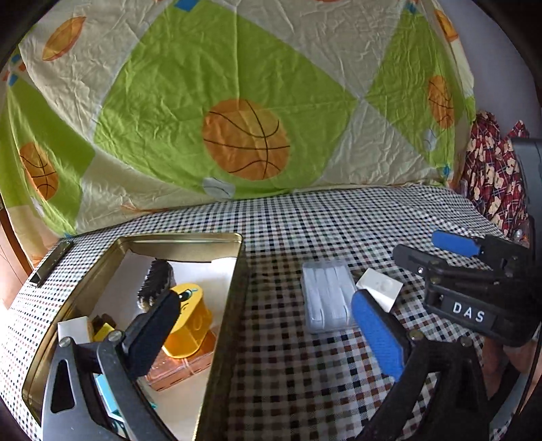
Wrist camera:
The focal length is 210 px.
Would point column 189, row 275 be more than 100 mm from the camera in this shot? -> yes
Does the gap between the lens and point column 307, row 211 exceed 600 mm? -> no
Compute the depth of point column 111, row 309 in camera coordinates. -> approx. 191 mm
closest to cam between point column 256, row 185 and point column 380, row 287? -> point column 380, row 287
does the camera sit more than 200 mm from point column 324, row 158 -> yes
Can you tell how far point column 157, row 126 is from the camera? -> approx. 297 mm
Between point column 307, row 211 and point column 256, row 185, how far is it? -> approx. 112 mm
